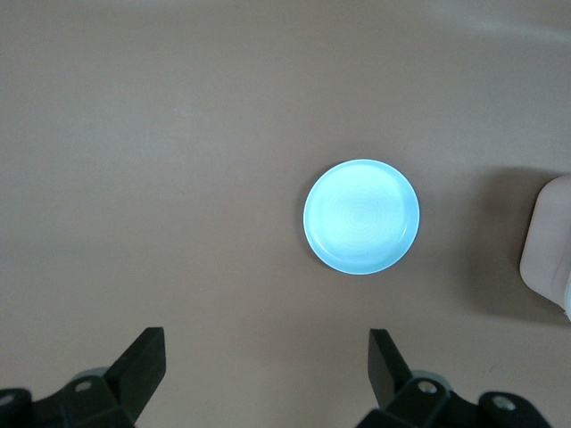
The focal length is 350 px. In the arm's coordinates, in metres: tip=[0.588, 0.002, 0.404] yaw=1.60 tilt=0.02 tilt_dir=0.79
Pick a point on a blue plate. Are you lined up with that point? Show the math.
Blue plate: pixel (361, 213)
Spot straight below the gripper: (279, 230)
Gap right in the picture: about 0.134 m
Gap up in the picture: about 0.026 m
Picture right, in the arm's axes = (cos(yaw), sin(yaw)) = (cos(1.60), sin(1.60)) = (-0.029, 1.000)
Picture up, in the arm's axes = (-sin(yaw), cos(yaw)) = (-1.000, -0.029)
Move = gap right * picture right + gap up * picture up = 0.134 * (-0.029, 1.000) + 0.026 * (-1.000, -0.029) = (-0.030, 0.133) m
Target = tip + move = (0.588, 0.002) + (-0.030, 0.133) = (0.558, 0.135) m
Distance to move = sqrt((-0.030)^2 + 0.133^2) = 0.136 m
Lined up (within 0.02 m)? 0.136 >= 0.02, so no
